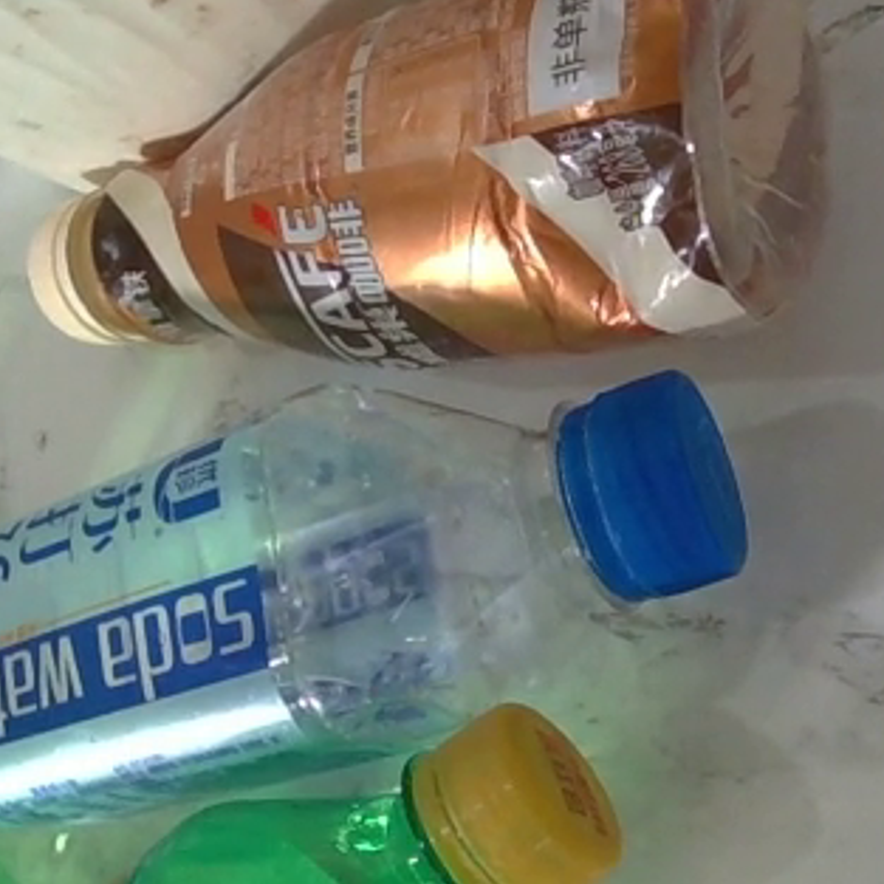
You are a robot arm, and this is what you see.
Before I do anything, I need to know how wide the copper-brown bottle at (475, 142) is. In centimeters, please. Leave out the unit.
5.2

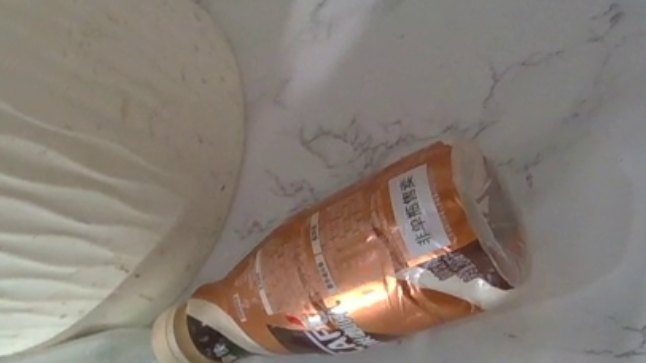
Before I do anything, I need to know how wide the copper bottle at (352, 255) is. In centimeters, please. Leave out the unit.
5.5

